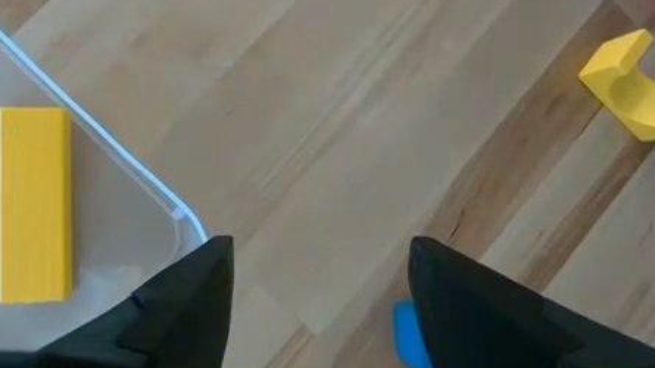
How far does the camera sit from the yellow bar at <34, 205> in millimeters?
~208 mm
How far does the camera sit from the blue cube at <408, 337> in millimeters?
~266 mm
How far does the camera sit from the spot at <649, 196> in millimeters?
~322 mm
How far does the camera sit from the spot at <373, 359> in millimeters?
~271 mm
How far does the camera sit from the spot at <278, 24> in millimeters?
~260 mm
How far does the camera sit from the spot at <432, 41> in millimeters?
~284 mm
